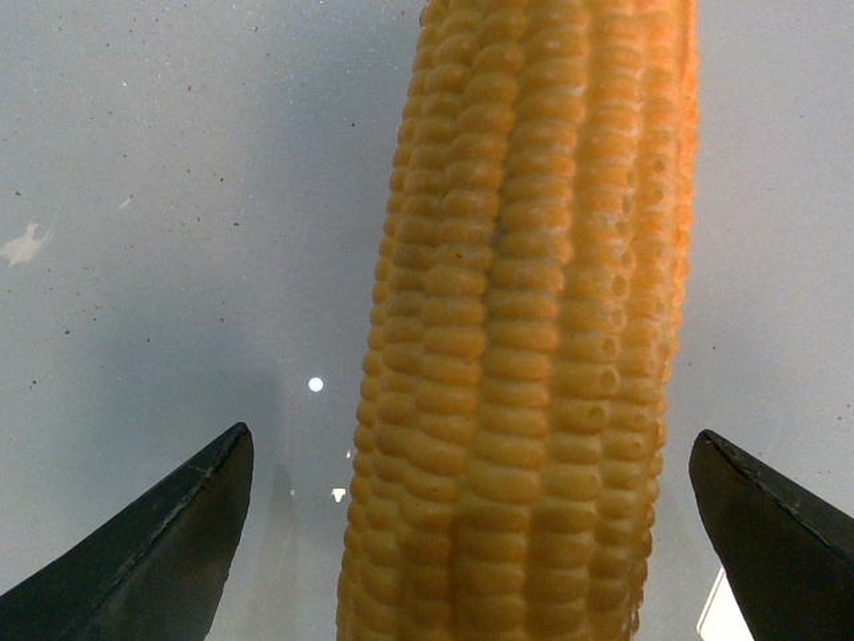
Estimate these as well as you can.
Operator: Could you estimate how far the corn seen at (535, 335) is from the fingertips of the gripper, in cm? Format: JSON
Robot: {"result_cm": 4.1}
